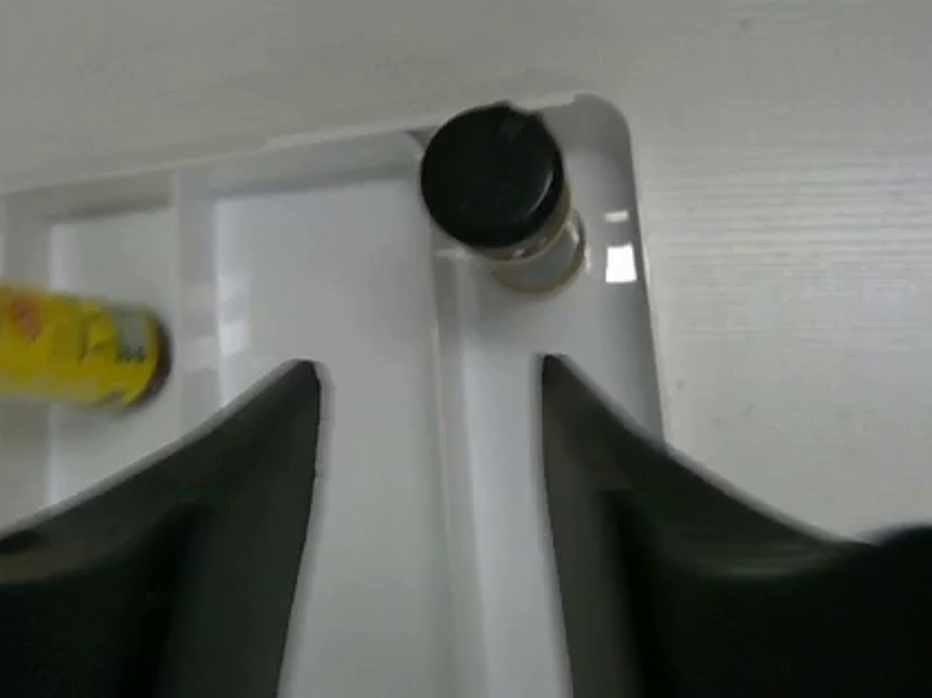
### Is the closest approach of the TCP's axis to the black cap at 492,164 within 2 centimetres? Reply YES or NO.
NO.

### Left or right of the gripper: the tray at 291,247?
left

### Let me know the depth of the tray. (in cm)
35.6

